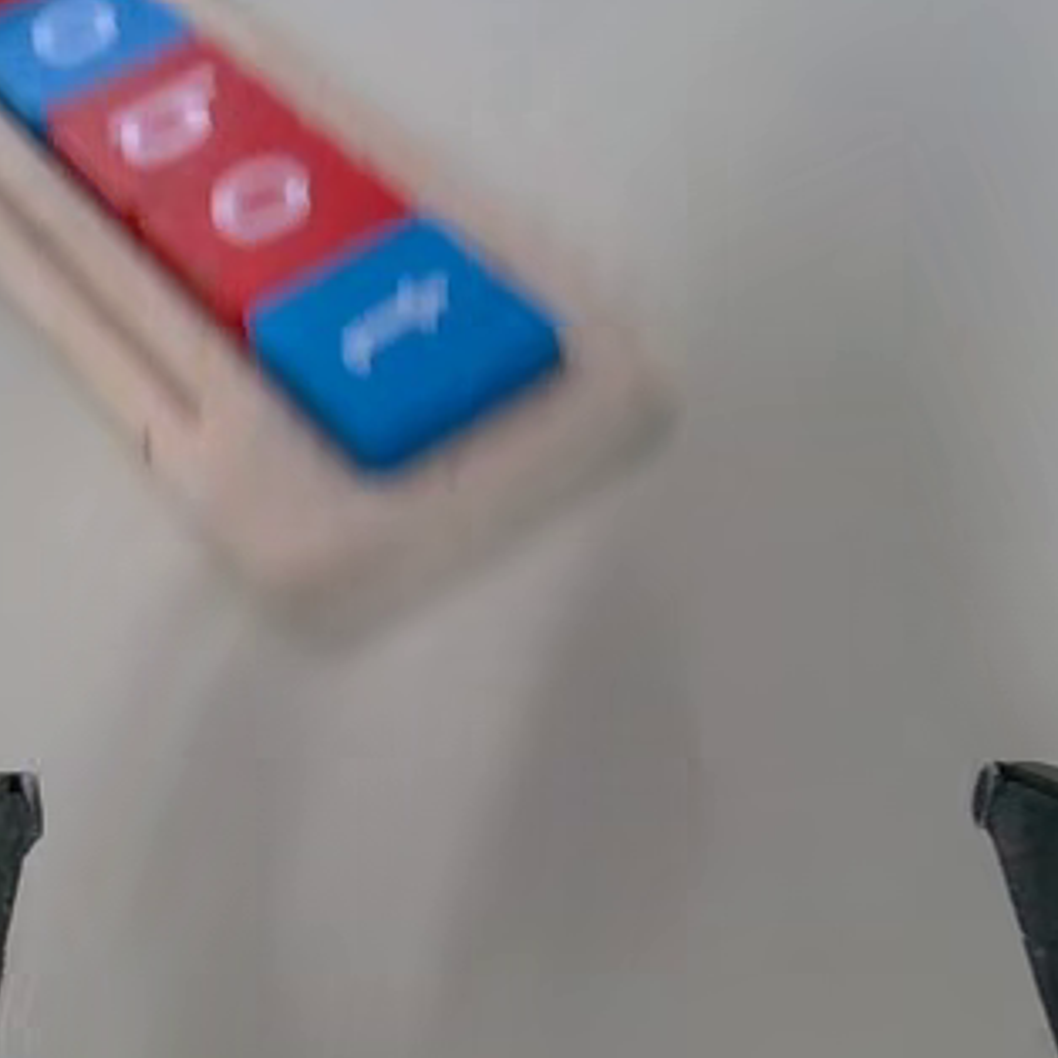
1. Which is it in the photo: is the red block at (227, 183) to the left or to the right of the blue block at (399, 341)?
left
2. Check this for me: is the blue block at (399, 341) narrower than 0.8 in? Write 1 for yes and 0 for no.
0
